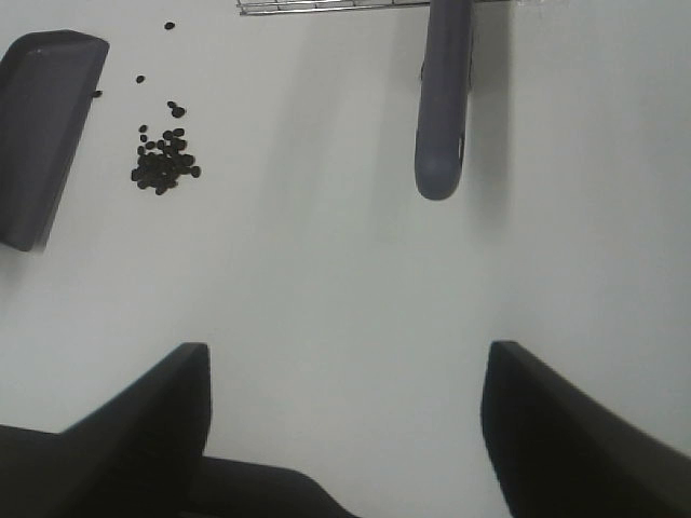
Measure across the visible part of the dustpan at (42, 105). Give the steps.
Physical size ≈ 22.2 cm
Edge pixels: (9, 246), (60, 30)
Size in the image = √((60 - 9)² + (246 - 30)²) = 222 px
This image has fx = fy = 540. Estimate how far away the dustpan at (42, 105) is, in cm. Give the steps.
Distance from the camera = focal length · physical size / size in the image = 540 · 22.2 / 222 = 54.0 cm
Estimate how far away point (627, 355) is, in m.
0.38
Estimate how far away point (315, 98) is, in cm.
48.4
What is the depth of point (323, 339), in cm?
41.8
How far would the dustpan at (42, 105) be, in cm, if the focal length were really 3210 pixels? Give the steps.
Distance from the camera = focal length · physical size / size in the image = 3210 · 22.2 / 222 = 321.0 cm
